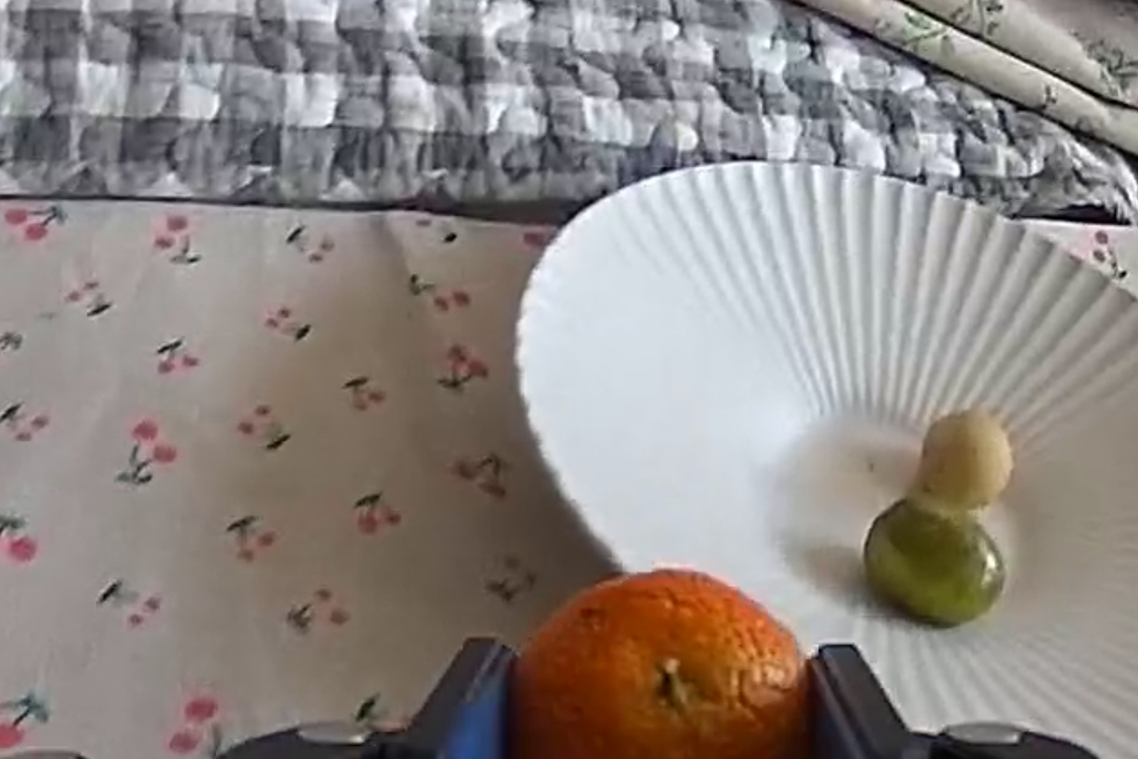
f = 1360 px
I'm about to grab the green fruit at column 928, row 556. How wide is it? Report lengths in millimetres. Digits only. 35
Tell me the distance from the camera to the white ribbed plate at column 735, row 342. Report lengths in millimetres. Digits only. 372
Please report the distance between the lens and the green fruit at column 928, row 556. Report lengths in millimetres. Digits only. 316
